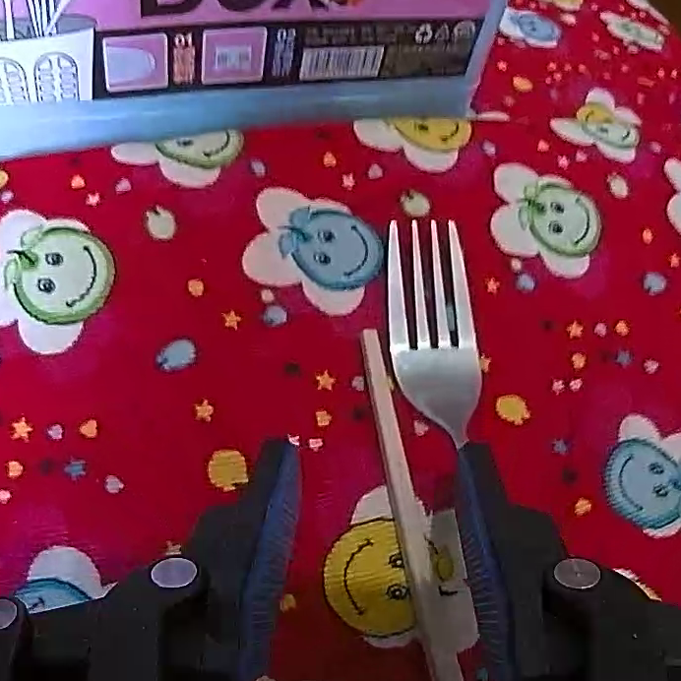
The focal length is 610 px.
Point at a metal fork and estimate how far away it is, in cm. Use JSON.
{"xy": [435, 365], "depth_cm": 15.1}
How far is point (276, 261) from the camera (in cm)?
15.6
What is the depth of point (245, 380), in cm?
13.7
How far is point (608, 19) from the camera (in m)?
0.313
